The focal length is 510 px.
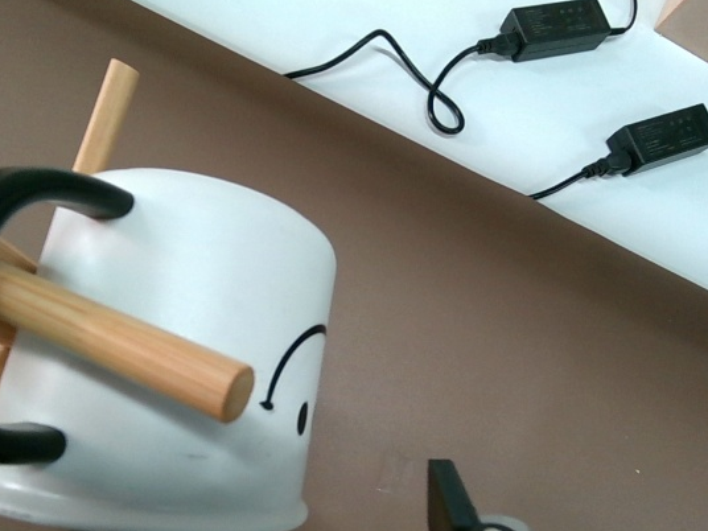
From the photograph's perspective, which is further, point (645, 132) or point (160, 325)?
point (645, 132)

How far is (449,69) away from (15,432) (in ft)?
1.70

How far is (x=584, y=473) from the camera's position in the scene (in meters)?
0.43

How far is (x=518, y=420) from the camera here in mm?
432

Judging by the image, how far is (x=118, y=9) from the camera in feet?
1.56

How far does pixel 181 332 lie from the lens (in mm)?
121

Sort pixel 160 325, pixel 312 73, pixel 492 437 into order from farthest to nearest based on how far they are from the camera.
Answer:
pixel 312 73, pixel 492 437, pixel 160 325

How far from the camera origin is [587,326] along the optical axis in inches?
18.54

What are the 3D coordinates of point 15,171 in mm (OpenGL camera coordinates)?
(-69, 19, -102)

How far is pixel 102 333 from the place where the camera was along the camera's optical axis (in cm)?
8.5

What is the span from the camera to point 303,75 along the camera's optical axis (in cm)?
50.5

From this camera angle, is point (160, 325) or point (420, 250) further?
point (420, 250)

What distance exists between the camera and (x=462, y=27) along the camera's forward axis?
21.71 inches

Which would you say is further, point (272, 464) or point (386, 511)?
point (386, 511)

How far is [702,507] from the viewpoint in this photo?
43.9 centimetres

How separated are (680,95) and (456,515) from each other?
0.62m

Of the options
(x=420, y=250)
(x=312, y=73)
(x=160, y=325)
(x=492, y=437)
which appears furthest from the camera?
(x=312, y=73)

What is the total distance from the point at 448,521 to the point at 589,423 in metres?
0.38

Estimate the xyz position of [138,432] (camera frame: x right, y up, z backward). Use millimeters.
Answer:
(-49, -38, -113)

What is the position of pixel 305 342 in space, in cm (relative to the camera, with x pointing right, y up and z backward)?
(-1.4, -2.2, -14.4)

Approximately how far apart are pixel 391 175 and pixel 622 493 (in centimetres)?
34.3

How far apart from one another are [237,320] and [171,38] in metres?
0.44
